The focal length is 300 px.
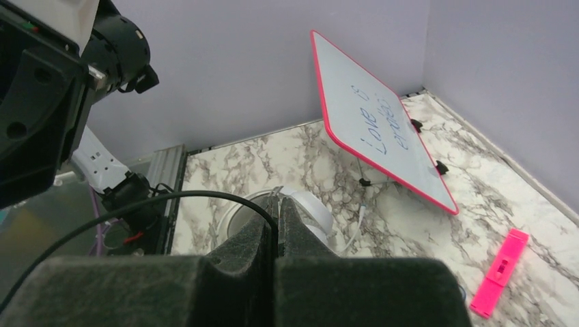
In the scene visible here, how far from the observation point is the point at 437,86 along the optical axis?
32.00 inches

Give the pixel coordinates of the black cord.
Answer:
(136, 205)

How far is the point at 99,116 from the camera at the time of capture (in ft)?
2.585

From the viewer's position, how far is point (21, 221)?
78.0 centimetres

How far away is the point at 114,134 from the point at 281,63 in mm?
510

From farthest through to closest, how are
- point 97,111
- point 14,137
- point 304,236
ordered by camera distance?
point 97,111 → point 14,137 → point 304,236

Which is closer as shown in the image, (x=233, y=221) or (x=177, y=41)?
(x=233, y=221)

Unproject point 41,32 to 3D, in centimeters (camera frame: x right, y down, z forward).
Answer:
(-13.1, -7.0, 15.5)

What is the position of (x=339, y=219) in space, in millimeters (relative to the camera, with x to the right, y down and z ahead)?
(94, 104, 575)

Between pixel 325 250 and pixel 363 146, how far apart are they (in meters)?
0.364

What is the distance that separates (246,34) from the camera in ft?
2.350

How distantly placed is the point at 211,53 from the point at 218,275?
2.537 feet

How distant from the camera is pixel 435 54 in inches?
30.58

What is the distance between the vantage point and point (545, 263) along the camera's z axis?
0.439m

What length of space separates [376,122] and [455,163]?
222 mm

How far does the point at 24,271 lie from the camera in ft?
2.117

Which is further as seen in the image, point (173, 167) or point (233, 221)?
point (173, 167)

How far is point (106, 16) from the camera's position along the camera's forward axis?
243mm
